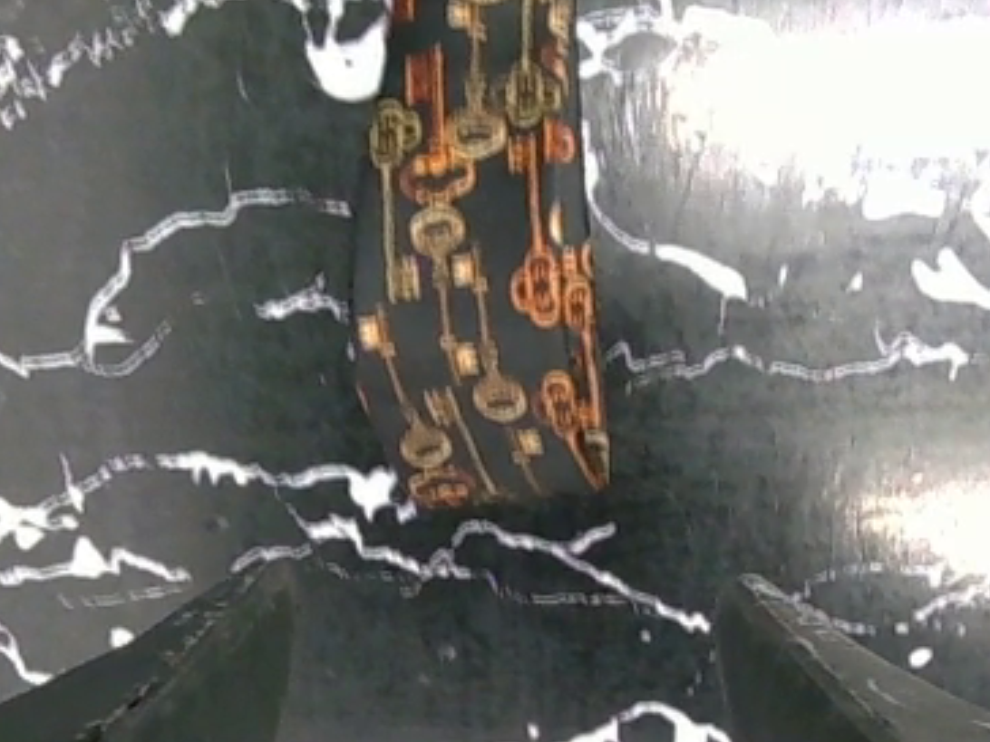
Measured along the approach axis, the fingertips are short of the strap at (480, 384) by 41 mm.
